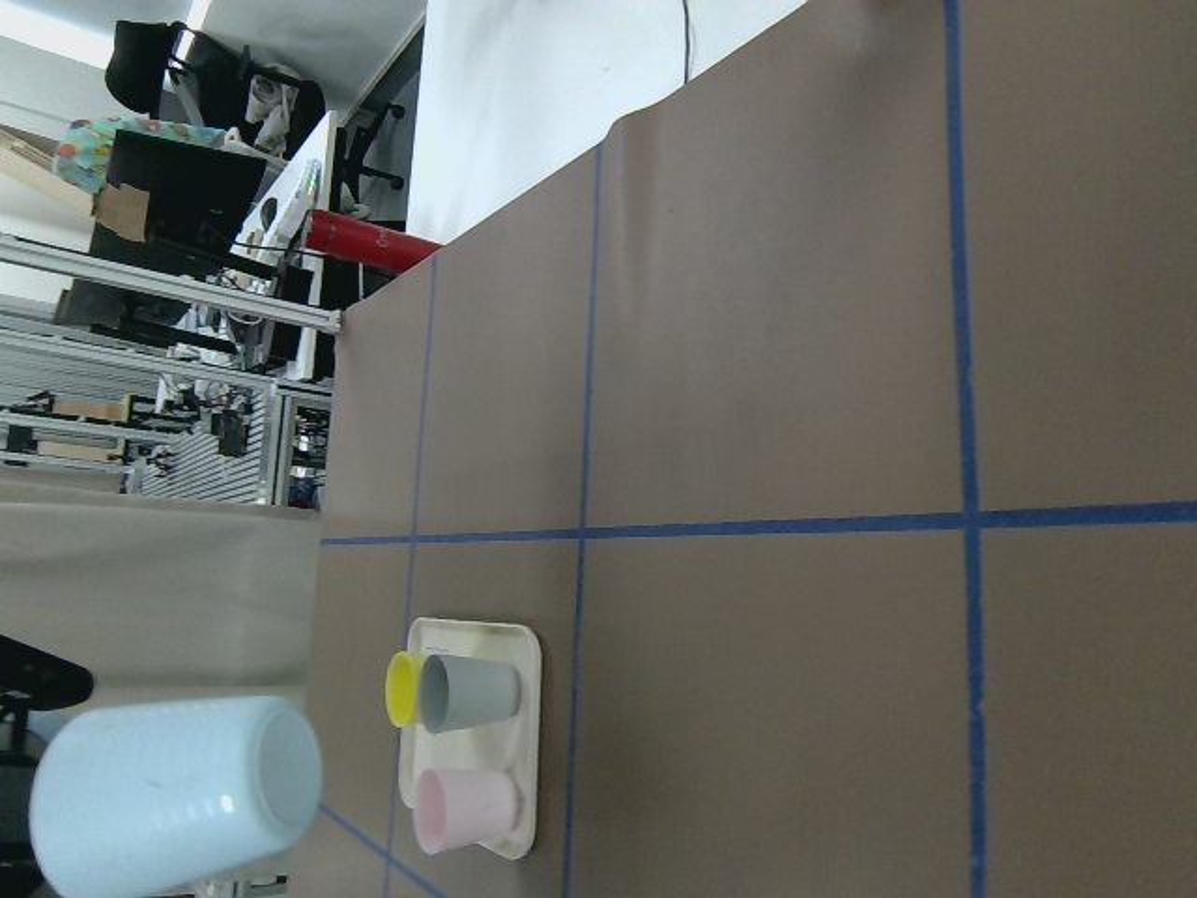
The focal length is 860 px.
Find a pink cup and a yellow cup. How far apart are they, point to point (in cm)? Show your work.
Pink cup: pixel (462, 805), depth: about 79.8 cm
Yellow cup: pixel (404, 668), depth: about 92.3 cm
Offset in the image plane: about 12.5 cm
Depth offset = 92.3 - 79.8 = 12.5 cm
Distance = sqrt(offset in the image plane^2 + depth offset^2) = sqrt(12.5^2 + 12.5^2) = 17.7 cm
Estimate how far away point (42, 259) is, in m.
1.252
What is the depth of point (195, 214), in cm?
214.0
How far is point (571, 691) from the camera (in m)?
0.797
